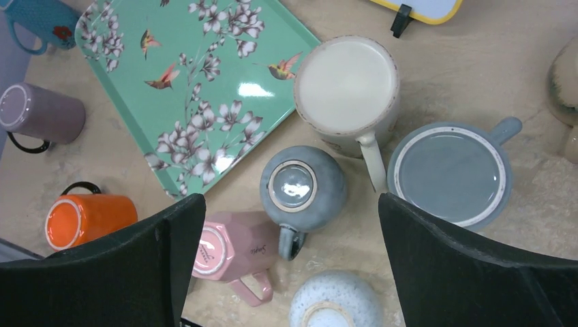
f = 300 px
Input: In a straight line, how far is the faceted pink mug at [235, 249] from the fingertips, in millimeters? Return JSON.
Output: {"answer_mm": 168}
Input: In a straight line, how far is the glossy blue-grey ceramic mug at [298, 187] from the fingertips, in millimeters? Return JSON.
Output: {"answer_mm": 151}
